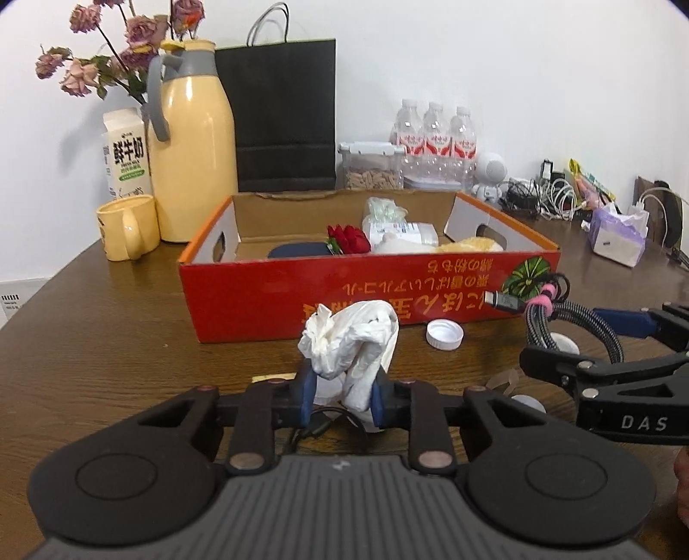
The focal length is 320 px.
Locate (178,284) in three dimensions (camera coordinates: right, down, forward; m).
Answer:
(-0.185, -0.003, 0.330)

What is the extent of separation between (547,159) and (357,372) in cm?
88.2

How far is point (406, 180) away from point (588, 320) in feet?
1.575

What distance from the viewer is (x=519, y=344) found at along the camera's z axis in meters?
0.247

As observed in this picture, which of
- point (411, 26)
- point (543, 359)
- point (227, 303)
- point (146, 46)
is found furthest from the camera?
point (411, 26)

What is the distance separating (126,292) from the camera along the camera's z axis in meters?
0.312

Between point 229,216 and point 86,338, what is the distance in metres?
0.226

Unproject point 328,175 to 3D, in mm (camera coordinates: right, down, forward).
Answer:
(-25, -204, 564)

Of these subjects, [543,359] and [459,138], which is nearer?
[543,359]

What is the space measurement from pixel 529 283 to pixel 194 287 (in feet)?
0.922

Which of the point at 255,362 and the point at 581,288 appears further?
the point at 581,288

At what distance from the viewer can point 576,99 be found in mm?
609

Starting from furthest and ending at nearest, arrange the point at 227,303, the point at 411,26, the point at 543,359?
the point at 411,26 > the point at 227,303 > the point at 543,359

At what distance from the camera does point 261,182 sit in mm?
559

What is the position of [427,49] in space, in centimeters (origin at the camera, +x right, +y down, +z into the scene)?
(18.8, -53.0, 55.4)

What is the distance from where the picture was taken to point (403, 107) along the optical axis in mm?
600

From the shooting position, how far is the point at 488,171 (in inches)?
25.29

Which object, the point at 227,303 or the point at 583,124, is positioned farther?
the point at 583,124

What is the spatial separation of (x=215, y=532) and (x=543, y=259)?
30.0 cm

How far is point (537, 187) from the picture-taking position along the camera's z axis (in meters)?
0.659

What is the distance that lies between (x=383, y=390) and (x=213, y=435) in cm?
5.8

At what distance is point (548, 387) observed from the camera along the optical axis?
0.652 feet

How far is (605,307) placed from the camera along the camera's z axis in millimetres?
298
